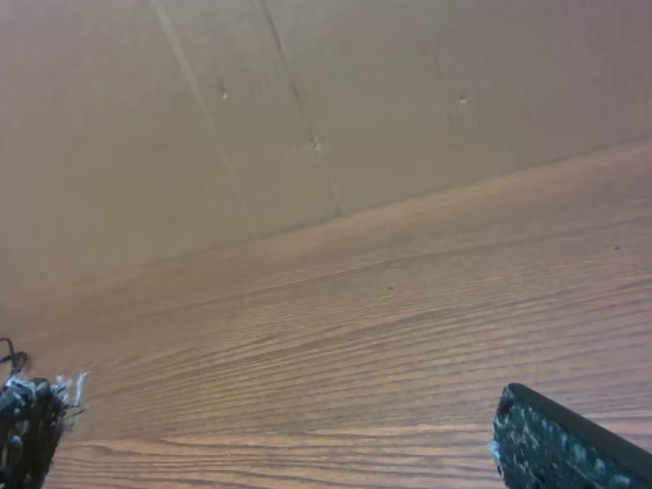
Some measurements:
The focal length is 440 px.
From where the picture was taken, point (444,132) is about 57.2 centimeters away.
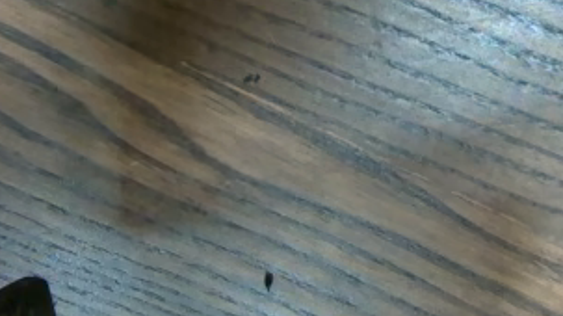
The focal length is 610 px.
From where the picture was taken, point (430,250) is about 12.2 centimeters away.
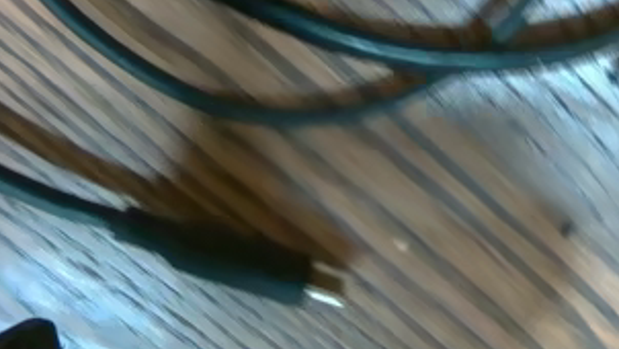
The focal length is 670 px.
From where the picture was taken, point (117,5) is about 11.7 centimeters away.
